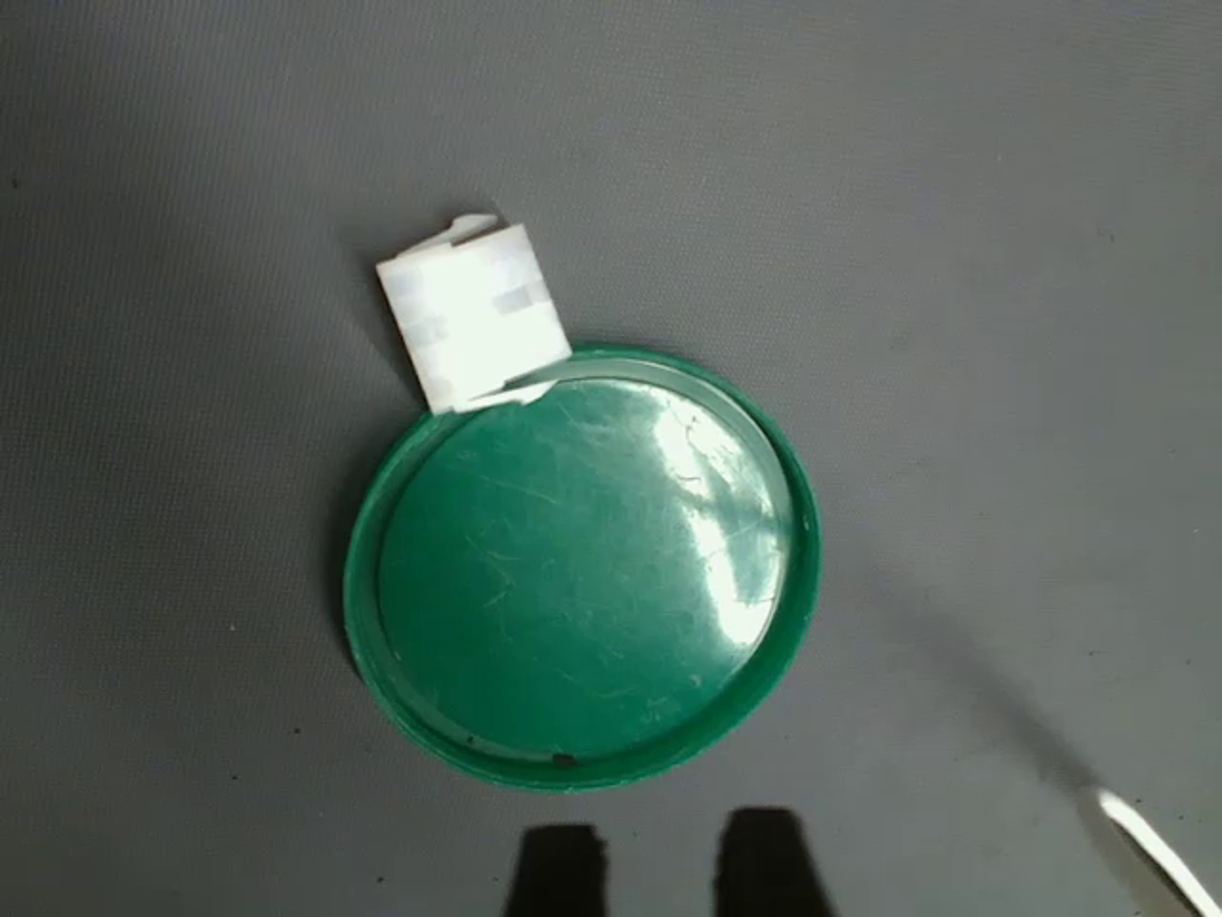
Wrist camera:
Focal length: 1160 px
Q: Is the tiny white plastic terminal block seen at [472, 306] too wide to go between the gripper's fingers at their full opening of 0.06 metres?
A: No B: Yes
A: A
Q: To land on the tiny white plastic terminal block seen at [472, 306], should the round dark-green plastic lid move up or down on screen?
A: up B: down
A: A
